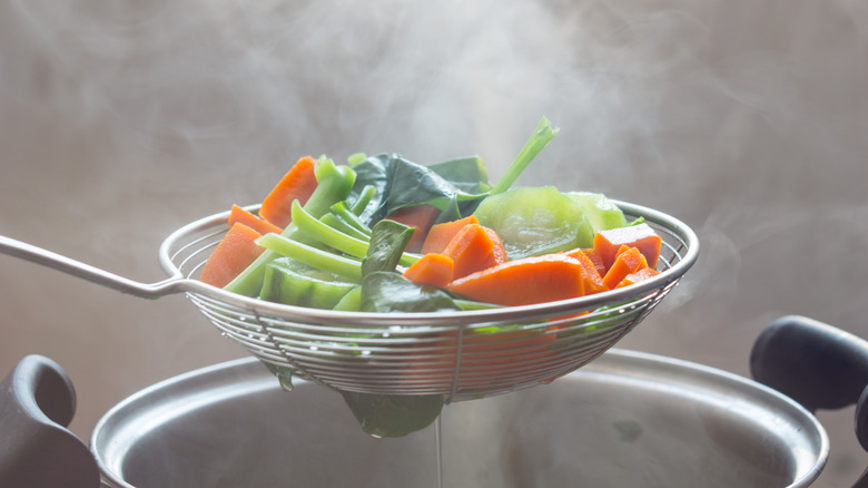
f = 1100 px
Along the camera's viewing axis, the orange carrot slice located at column 524, row 281 is 33.4 centimetres out.
The distance separating the orange carrot slice located at column 524, row 281 and the dark green leaf located at column 402, row 295 is roughly 3.9 centimetres.
To grasp the green vegetable stalk located at column 315, row 206, the gripper must open about 1.0 centimetres.
The dark green leaf located at column 402, row 295 appears at a camera distance of 32.1 centimetres.
In this photo, of the green vegetable stalk located at column 315, row 206 and the metal skimmer basket, the more distant one is the green vegetable stalk.
Judging from the image, the metal skimmer basket is about 15.7 centimetres long.
